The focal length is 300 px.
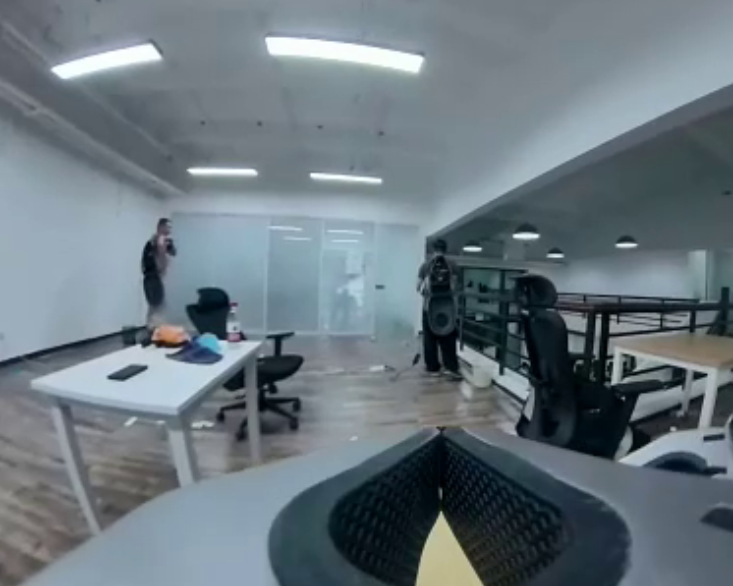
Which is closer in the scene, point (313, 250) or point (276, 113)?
point (276, 113)

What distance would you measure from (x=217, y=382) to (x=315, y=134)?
511.6 cm

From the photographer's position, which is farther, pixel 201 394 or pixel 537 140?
pixel 537 140

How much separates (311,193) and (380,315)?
9.096 feet

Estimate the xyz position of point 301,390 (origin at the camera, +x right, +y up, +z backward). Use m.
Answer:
(-0.683, -0.992, -3.059)

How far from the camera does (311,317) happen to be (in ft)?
19.336

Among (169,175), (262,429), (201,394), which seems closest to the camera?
(201,394)

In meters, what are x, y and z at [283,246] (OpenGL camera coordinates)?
(-1.608, 0.879, -5.827)

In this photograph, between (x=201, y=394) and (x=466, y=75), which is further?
(x=466, y=75)

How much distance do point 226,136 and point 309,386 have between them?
4.834 m

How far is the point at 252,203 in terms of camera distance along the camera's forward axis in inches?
226.64

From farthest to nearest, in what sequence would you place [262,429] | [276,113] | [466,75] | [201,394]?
[276,113]
[466,75]
[262,429]
[201,394]

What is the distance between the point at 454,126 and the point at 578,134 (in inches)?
115.79

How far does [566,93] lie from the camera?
1.783m

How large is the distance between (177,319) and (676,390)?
25.488 feet

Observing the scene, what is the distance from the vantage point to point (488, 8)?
6.275ft

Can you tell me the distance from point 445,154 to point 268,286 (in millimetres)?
4167

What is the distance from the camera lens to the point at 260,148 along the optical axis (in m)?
5.565

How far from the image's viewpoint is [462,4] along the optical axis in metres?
1.950

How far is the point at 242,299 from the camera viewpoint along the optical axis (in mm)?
5807

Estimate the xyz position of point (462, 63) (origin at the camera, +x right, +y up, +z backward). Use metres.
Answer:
(0.979, 2.654, -2.769)

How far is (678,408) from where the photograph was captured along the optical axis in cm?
171.8

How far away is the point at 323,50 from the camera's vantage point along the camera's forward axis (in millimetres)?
1912
